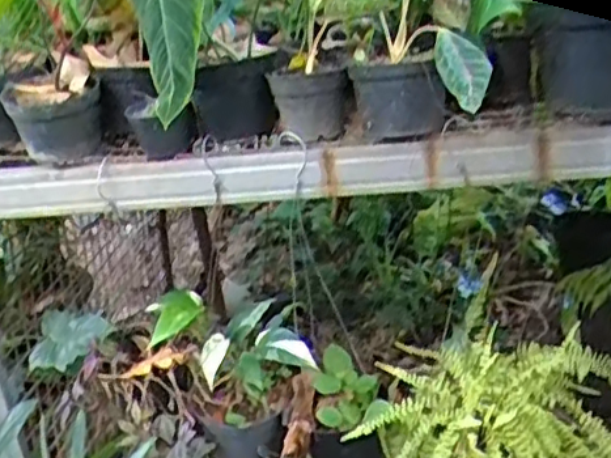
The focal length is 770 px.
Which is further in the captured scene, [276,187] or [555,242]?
[555,242]

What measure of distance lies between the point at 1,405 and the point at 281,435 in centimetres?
54.3

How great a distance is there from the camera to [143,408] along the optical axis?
1250mm

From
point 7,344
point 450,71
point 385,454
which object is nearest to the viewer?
point 450,71

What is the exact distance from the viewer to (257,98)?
1.138m

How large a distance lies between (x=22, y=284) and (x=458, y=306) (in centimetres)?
139.4

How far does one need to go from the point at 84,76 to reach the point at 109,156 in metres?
0.130

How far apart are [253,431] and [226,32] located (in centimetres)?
66.4

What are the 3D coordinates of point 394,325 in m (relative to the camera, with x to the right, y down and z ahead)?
(0.319, 0.345, 2.751)

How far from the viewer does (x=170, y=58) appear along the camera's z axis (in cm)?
103.0

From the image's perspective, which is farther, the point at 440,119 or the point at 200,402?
the point at 200,402

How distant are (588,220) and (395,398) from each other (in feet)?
3.205

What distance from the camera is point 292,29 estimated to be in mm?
1331

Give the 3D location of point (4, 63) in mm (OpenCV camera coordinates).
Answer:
(-502, -276, 1272)

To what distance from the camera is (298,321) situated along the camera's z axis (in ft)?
8.765

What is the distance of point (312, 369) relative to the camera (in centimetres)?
126.1

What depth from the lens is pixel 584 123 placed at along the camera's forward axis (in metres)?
1.098

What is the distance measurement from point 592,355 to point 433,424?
28.1cm

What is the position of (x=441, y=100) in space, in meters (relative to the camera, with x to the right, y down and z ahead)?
(0.185, -0.175, 1.045)

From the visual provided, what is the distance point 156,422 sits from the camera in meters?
1.267

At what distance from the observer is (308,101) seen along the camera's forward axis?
1110mm

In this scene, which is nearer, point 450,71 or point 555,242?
point 450,71

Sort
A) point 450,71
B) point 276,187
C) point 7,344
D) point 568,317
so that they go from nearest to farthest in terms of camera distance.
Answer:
point 450,71, point 276,187, point 7,344, point 568,317
